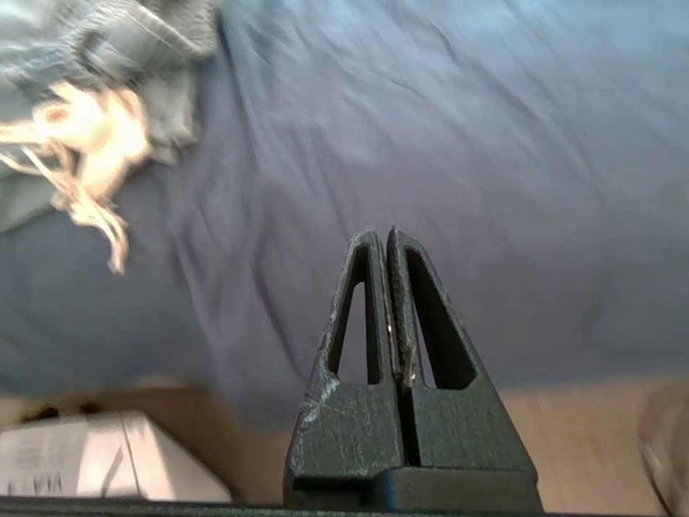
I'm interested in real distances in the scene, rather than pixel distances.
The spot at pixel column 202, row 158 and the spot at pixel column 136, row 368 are 200mm apart.
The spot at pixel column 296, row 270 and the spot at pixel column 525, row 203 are 179mm apart.
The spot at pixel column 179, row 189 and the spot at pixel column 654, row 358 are 389mm apart.
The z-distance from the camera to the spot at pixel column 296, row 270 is 359mm.
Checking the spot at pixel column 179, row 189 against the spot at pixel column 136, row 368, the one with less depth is the spot at pixel column 179, row 189.
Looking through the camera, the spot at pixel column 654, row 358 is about 358mm away.
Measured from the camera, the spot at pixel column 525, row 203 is 341mm away.
